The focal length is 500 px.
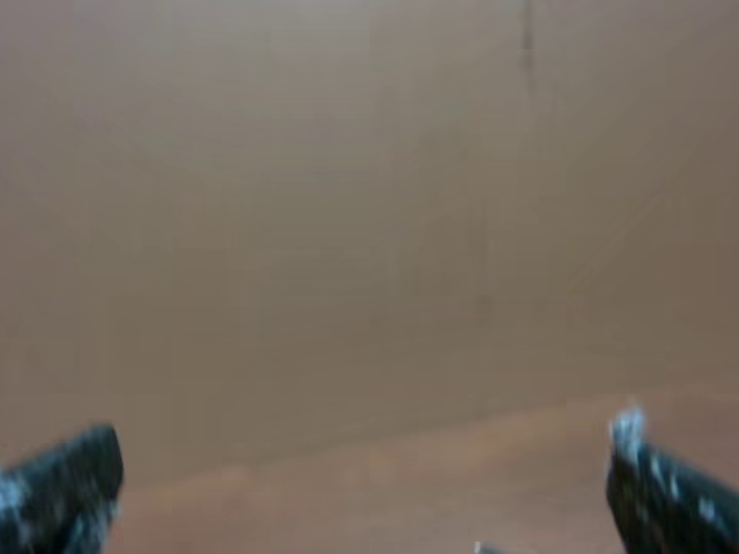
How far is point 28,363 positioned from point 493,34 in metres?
0.702

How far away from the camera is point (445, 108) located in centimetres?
63.2

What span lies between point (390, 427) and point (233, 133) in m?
0.464

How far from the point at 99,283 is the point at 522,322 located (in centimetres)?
57.7

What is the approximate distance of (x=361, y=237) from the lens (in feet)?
2.157

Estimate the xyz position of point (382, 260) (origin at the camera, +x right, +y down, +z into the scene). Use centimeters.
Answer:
(1.7, -2.2, 67.3)

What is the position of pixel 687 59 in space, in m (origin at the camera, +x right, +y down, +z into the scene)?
(0.435, -0.298, 0.677)

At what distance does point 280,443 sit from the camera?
0.713 meters

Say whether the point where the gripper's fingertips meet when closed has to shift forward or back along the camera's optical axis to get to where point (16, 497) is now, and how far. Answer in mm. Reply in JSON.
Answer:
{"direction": "back", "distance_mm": 28}

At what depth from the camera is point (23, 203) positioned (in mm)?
563

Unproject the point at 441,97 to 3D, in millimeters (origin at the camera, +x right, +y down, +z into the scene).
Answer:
(90, -225, 626)

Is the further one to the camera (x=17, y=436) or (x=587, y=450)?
(x=587, y=450)

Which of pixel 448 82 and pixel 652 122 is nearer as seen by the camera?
pixel 448 82

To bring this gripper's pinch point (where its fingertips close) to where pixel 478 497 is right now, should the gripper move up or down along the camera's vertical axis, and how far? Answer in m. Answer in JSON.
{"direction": "down", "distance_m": 0.250}

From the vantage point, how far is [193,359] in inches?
25.75

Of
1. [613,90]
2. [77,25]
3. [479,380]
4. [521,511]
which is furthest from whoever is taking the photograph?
[479,380]

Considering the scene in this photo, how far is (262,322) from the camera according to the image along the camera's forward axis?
0.661 meters

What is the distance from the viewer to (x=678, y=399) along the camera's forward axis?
0.806 meters

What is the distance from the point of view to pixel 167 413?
0.665 meters

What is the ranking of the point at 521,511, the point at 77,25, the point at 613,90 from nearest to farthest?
the point at 77,25, the point at 521,511, the point at 613,90

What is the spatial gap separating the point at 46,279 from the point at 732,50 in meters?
0.947

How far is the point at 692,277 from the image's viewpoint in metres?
0.789

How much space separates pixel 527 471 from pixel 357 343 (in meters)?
0.289

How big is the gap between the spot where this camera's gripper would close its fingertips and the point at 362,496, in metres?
0.616

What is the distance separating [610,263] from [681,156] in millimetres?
183

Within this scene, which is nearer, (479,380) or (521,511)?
(521,511)

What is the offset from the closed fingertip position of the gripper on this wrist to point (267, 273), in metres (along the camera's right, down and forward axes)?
(-0.131, -0.039, 0.550)
